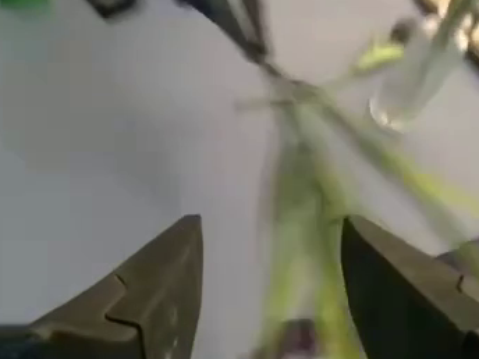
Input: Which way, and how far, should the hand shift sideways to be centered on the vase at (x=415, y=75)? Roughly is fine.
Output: right by 18cm
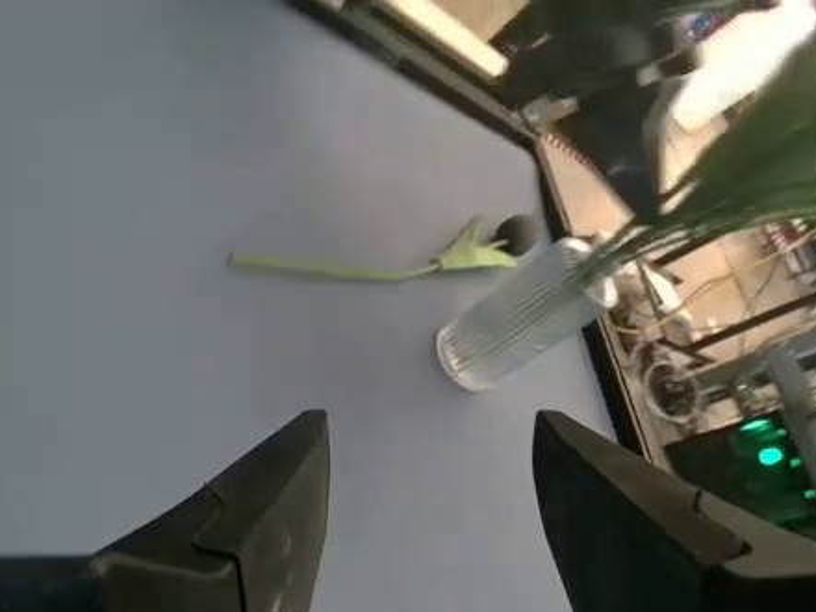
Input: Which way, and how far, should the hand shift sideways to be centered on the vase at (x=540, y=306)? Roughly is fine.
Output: right by 9cm
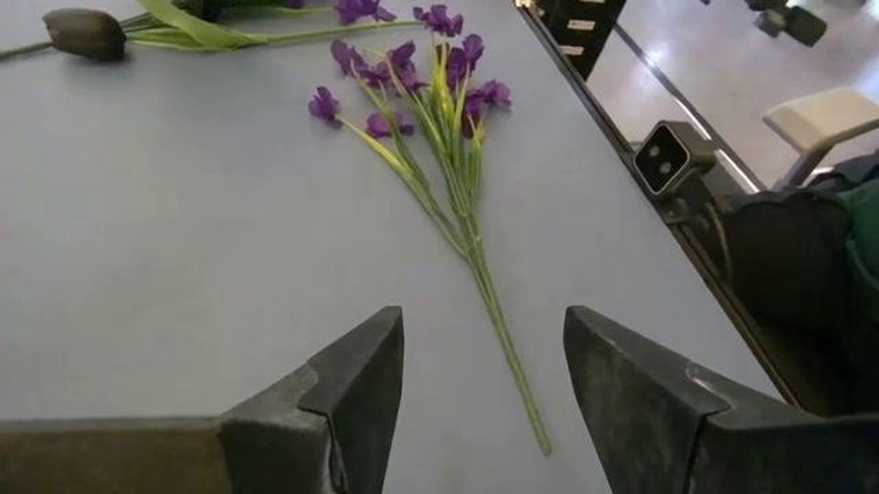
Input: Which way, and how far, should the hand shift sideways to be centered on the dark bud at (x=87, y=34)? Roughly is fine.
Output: left by 27cm
